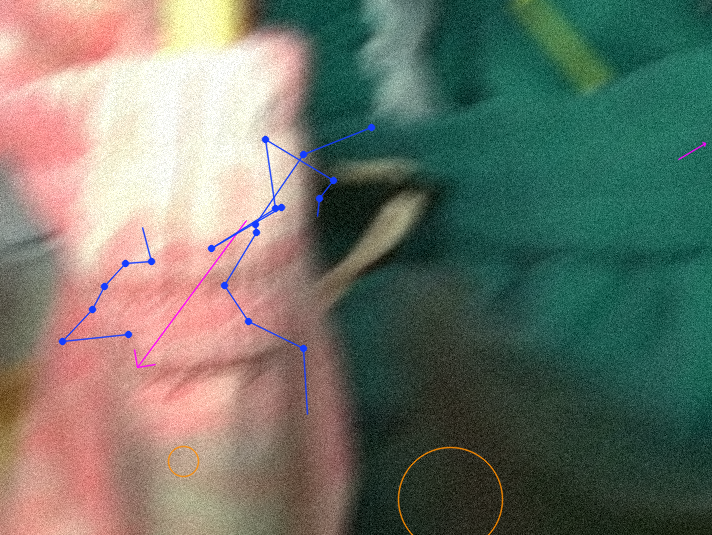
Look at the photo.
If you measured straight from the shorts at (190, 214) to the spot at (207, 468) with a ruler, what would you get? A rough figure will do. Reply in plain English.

The distance separating the shorts at (190, 214) and the spot at (207, 468) is roughly 0.03 meters.

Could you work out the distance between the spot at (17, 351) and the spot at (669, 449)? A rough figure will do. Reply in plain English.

Measured point to point, the spot at (17, 351) and the spot at (669, 449) are 0.62 meters apart.

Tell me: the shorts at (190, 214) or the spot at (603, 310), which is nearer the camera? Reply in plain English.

Of the spot at (603, 310) and the shorts at (190, 214), the one nearer the lens is the shorts at (190, 214).

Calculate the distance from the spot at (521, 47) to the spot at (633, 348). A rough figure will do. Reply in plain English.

From the spot at (521, 47) to the spot at (633, 348) it is 0.15 meters.

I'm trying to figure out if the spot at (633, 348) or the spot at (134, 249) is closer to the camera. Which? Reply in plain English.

Between the spot at (633, 348) and the spot at (134, 249), the lens is nearest to the spot at (134, 249).

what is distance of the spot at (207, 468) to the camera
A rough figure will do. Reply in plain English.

The distance from the camera to the spot at (207, 468) comes out to 0.12 meters.

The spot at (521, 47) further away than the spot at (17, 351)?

No

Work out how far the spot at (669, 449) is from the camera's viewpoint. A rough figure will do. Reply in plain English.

The scene depth at the spot at (669, 449) is 0.08 meters.

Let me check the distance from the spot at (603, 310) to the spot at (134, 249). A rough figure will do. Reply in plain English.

The straight-line distance between the spot at (603, 310) and the spot at (134, 249) is 0.15 meters.

